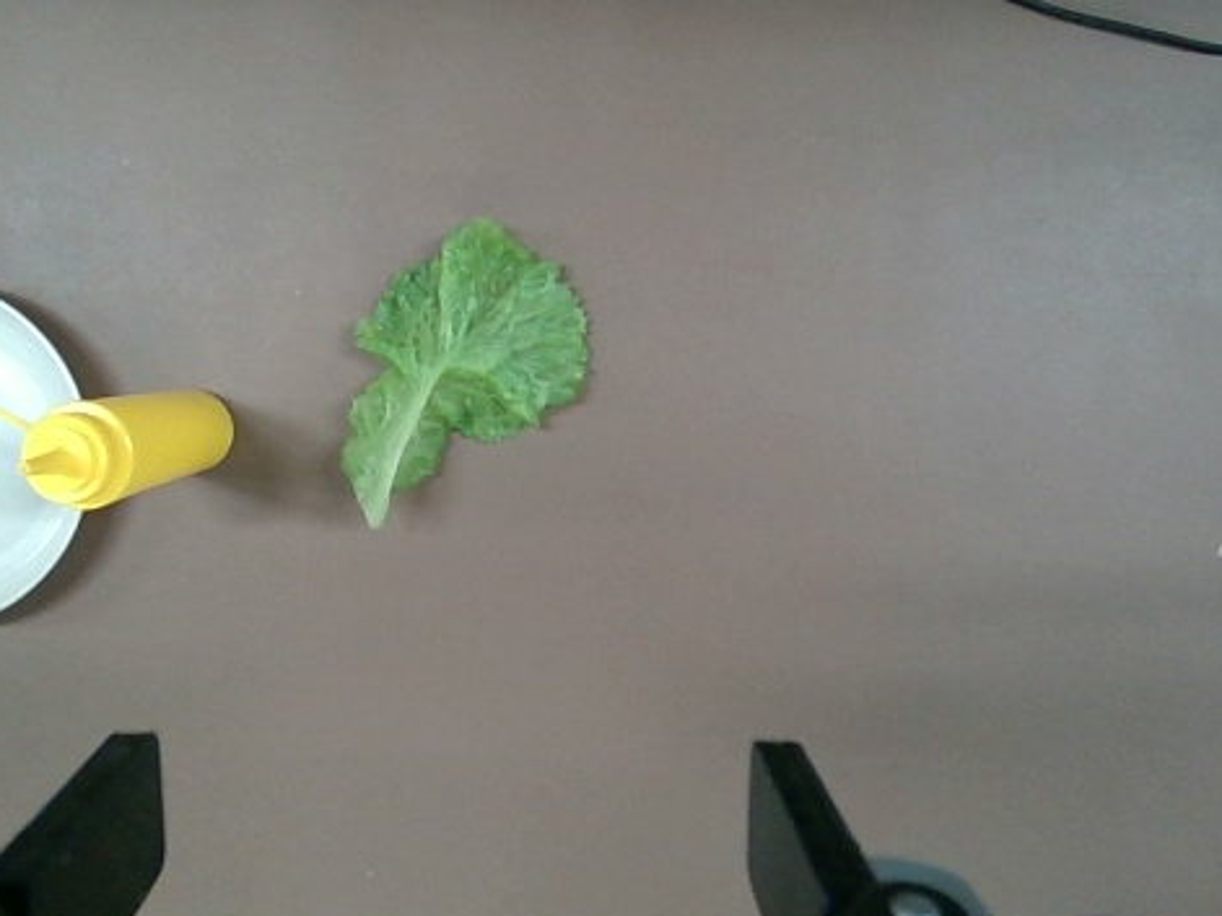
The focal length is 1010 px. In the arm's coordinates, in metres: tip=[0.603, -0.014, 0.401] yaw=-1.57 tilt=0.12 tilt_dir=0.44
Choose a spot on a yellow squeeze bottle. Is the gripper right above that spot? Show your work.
Yellow squeeze bottle: pixel (94, 452)
Spot straight below the gripper: (543, 501)
Gap right in the image ≈ -0.186 m
Gap up in the image ≈ 0.037 m
Image right, in the arm's axes = (cos(yaw), sin(yaw)) = (cos(-1.57), sin(-1.57)) = (0.001, -1.000)
Image up, in the arm's axes = (-sin(yaw), cos(yaw)) = (1.000, 0.001)
Move = gap right × image right + gap up × image up = -0.186 × (0.001, -1.000) + 0.037 × (1.000, 0.001) = (0.037, 0.186) m
Goal = tip + move = (0.603, -0.014) + (0.037, 0.186) = (0.640, 0.172) m
Distance to move = √(0.037² + 0.186²) = 0.190 m
Lined up (within 0.02 m)? 0.190 ≥ 0.02, so no
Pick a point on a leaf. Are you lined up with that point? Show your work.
Leaf: pixel (476, 330)
Spot straight below the gripper: (543, 501)
Gap right in the image ≈ -0.035 m
Gap up in the image ≈ 0.095 m
Image right, in the arm's axes = (cos(yaw), sin(yaw)) = (cos(-1.57), sin(-1.57)) = (0.001, -1.000)
Image up, in the arm's axes = (-sin(yaw), cos(yaw)) = (1.000, 0.001)
Move = gap right × image right + gap up × image up = -0.035 × (0.001, -1.000) + 0.095 × (1.000, 0.001) = (0.095, 0.035) m
Goal = tip + move = (0.603, -0.014) + (0.095, 0.035) = (0.698, 0.021) m
Distance to move = √(0.095² + 0.035²) = 0.101 m
Lined up (within 0.02 m)? 0.101 ≥ 0.02, so no
